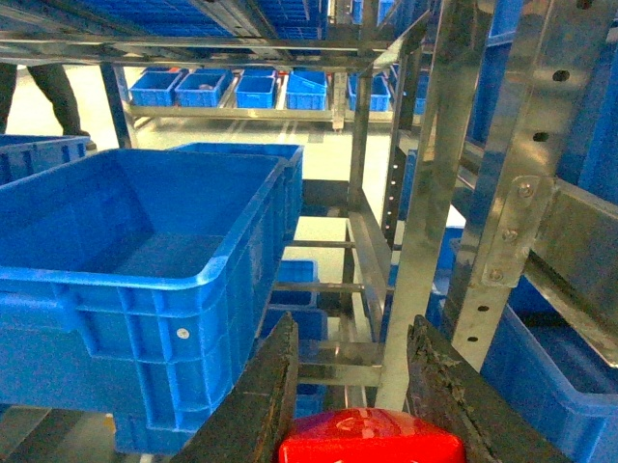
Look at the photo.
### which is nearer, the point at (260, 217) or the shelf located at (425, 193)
Out of the point at (260, 217) and the shelf located at (425, 193), closest to the camera is the shelf located at (425, 193).

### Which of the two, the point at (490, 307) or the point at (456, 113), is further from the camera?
Of the point at (490, 307) and the point at (456, 113), the more remote from the camera is the point at (490, 307).

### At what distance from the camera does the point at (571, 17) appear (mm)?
The z-distance from the camera to the point at (571, 17) is 286 mm.

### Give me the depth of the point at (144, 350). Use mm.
The distance between the camera and the point at (144, 350) comes out to 312 mm.

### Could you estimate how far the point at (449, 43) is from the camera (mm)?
The distance between the camera and the point at (449, 43) comes out to 275 mm.

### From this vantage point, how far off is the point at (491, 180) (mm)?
Looking through the camera, the point at (491, 180) is about 368 mm away.

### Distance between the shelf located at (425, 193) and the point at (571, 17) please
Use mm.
The direct distance between the shelf located at (425, 193) and the point at (571, 17) works out to 165 mm.

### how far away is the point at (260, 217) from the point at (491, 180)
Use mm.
The point at (491, 180) and the point at (260, 217) sit about 252 mm from each other.

